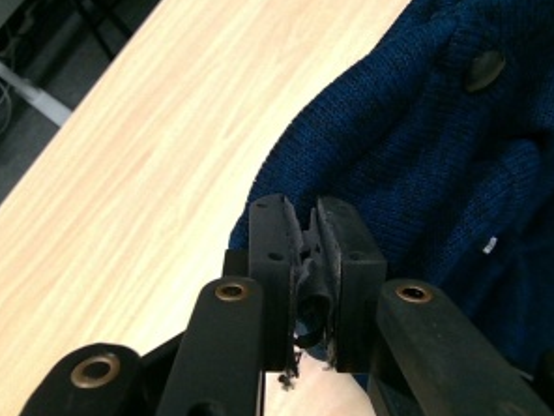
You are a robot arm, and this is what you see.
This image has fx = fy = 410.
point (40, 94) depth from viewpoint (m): 1.497
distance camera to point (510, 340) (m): 0.185
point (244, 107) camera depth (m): 0.314
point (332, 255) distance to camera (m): 0.085
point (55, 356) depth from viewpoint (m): 0.281
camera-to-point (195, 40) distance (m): 0.365
